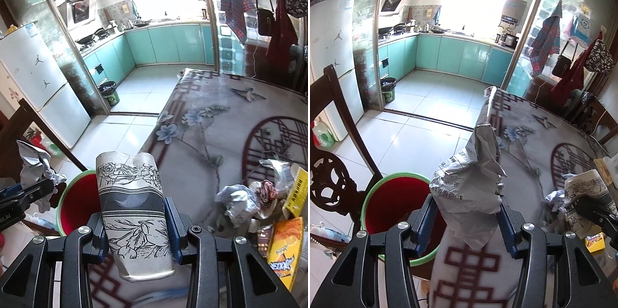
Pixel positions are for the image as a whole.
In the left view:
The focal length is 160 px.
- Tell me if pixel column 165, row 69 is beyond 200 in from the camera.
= No.
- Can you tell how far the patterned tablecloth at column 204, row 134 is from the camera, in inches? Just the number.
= 14.7
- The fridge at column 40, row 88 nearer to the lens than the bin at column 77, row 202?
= No.
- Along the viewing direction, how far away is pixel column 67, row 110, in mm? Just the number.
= 1438
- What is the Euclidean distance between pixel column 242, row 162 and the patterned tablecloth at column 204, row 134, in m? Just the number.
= 0.116
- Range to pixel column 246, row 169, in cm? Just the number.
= 29.5
